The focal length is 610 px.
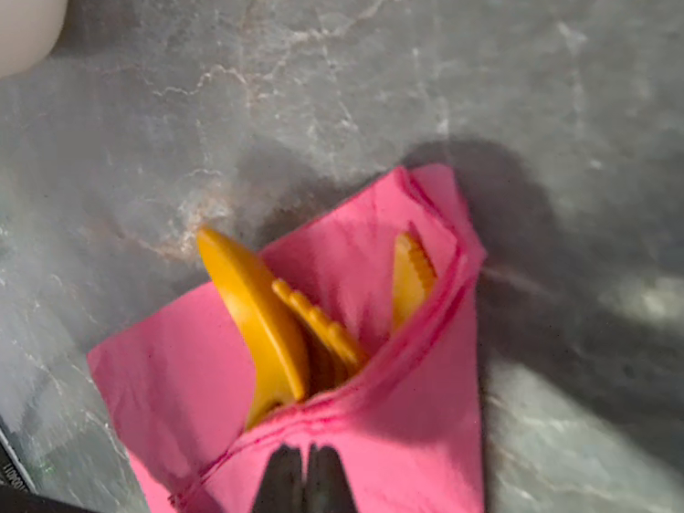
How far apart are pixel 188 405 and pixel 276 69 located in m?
0.115

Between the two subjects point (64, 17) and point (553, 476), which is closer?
point (553, 476)

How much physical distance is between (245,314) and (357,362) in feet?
0.089

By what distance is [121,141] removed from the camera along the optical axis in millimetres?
181

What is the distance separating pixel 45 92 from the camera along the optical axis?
21.1 centimetres

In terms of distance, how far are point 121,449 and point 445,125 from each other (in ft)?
0.738

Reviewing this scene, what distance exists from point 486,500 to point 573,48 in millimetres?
80

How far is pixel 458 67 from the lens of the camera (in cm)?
9.4

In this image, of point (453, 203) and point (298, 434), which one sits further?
point (298, 434)

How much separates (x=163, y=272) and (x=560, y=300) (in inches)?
4.97

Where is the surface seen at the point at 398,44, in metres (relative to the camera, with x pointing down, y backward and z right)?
(-0.034, -0.100, 0.009)

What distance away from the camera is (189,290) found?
0.597 ft

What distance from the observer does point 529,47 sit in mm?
85

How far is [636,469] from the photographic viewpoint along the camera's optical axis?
0.331 ft

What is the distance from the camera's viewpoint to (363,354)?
0.125m

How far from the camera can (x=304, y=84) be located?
0.119 m

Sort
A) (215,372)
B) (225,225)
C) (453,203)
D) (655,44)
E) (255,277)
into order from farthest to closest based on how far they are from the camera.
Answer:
1. (215,372)
2. (225,225)
3. (255,277)
4. (453,203)
5. (655,44)

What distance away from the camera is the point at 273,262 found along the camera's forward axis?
0.136 metres

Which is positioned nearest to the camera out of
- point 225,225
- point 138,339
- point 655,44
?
point 655,44

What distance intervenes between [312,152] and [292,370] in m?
0.042

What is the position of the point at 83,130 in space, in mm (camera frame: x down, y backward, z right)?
(-40, -198, -87)

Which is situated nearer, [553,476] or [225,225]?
[553,476]

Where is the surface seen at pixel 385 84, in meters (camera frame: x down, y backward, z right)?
(-0.028, -0.105, 0.008)
